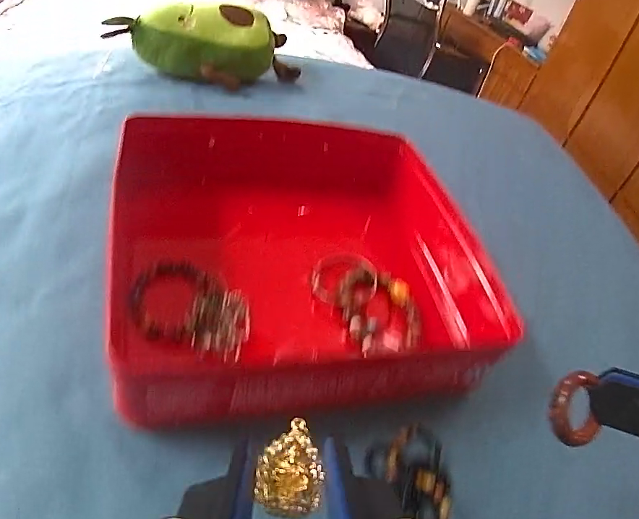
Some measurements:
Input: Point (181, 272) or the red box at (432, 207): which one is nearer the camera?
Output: point (181, 272)
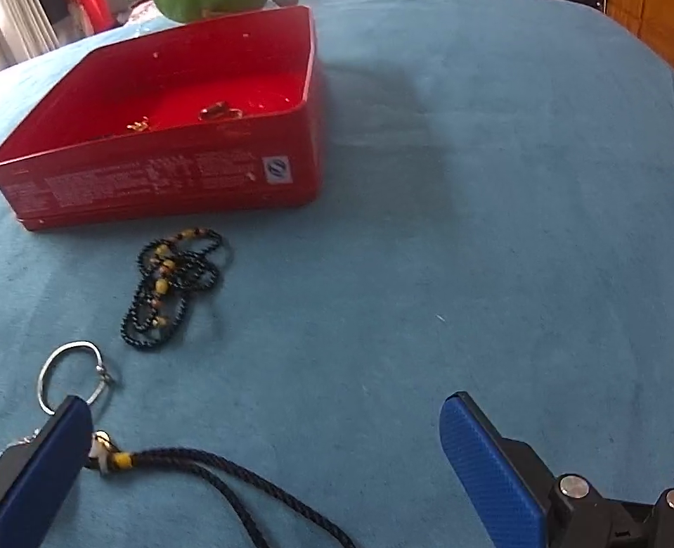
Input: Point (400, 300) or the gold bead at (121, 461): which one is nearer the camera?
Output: the gold bead at (121, 461)
